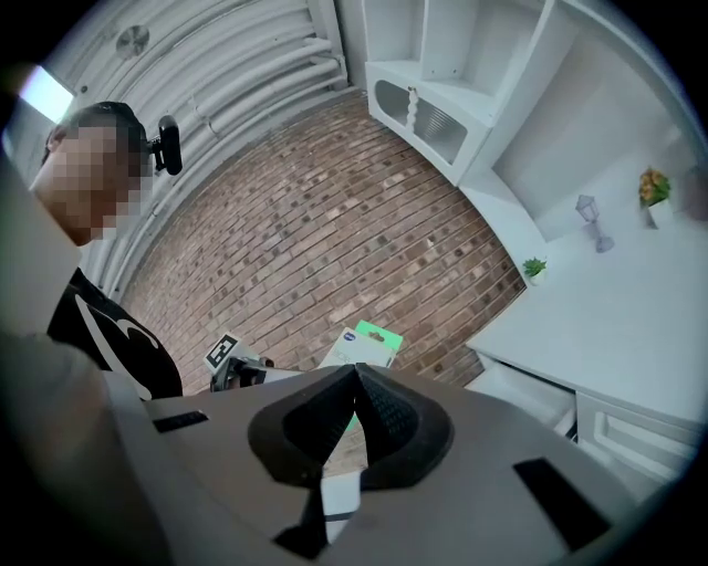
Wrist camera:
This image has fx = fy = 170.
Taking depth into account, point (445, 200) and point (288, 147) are 99.9 centimetres apart.
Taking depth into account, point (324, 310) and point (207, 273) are 75.5 centimetres apart.
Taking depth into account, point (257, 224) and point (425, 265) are 85.6 centimetres apart.
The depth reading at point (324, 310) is 69.1 centimetres.
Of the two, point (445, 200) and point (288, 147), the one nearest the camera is point (445, 200).
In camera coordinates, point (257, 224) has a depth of 79.1 centimetres.
